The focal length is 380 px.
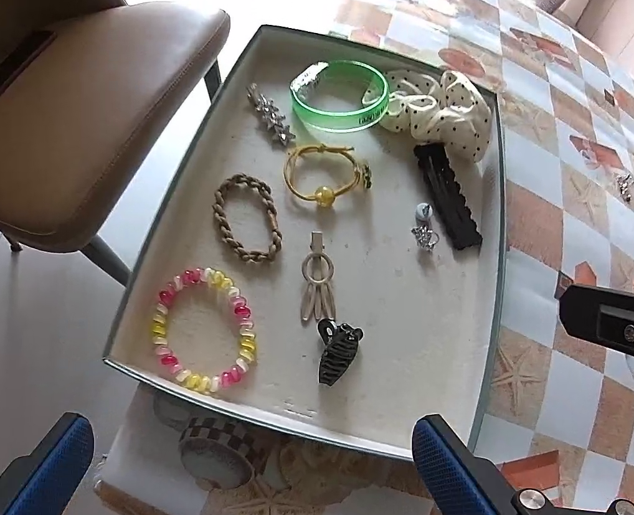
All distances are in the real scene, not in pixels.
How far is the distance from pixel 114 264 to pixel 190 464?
462 mm

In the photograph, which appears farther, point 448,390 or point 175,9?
point 175,9

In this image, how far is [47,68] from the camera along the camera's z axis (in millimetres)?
454

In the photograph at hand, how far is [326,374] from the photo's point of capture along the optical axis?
210mm

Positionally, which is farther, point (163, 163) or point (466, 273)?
point (163, 163)

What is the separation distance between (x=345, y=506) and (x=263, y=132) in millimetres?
258

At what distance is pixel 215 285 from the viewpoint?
224mm

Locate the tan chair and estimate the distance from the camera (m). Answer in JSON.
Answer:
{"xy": [60, 109], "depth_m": 0.421}

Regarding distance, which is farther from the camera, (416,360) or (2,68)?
(2,68)

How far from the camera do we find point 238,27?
115.6 centimetres

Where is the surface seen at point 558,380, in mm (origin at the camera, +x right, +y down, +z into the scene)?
(188, 83, 239)

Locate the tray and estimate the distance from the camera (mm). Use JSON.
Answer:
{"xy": [494, 279], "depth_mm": 228}

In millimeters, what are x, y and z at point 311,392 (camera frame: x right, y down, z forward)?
(-2, 78, 213)

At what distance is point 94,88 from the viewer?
438 mm

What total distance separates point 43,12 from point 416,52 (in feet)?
2.165

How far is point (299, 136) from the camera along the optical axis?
27.7 centimetres

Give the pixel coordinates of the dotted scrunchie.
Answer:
(441, 108)

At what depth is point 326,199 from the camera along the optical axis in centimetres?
24.9

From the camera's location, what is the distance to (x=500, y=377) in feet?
0.769

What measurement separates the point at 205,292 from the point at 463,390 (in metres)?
0.175
